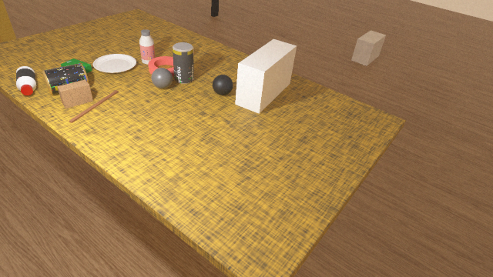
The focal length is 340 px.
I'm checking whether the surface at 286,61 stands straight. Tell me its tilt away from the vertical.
Approx. 0°
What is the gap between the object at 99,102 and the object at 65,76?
Approx. 7.4 cm
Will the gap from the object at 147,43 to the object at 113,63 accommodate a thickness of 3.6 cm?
No
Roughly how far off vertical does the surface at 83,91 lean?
Approx. 0°
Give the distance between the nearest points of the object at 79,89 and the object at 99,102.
Approx. 1.9 cm
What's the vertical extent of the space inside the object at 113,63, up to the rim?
Approx. 1.1 cm
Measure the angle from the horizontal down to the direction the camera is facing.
Approx. 39°
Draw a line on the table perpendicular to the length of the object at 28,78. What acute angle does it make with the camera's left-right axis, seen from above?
Approx. 32°
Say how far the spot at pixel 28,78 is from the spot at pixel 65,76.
Approx. 10.9 cm
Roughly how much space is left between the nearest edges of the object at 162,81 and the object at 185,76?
Approx. 1.9 cm
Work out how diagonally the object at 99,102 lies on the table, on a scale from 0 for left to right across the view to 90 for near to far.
Approx. 67°
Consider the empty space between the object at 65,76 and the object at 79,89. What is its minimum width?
Approx. 3.1 cm
